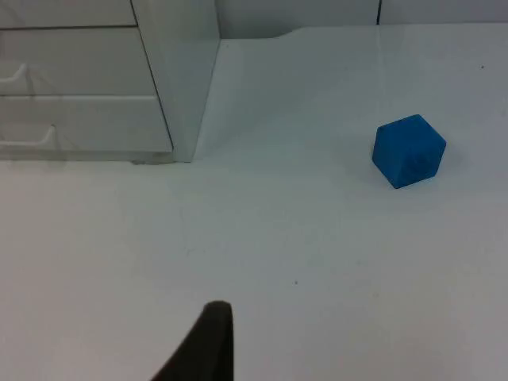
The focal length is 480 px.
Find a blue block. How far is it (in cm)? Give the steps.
Location: (409, 152)
Opposite edges: (373, 162), (443, 139)
Apparent size = √((443 - 373)² + (162 - 139)²) = 74 px
True size ≈ 7.8 cm
Distance from the camera = focal length · true size / apparent size = 480 · 7.8 / 74 = 50.6 cm
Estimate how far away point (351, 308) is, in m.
0.430
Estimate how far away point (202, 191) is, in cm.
53.6
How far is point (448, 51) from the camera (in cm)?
67.2
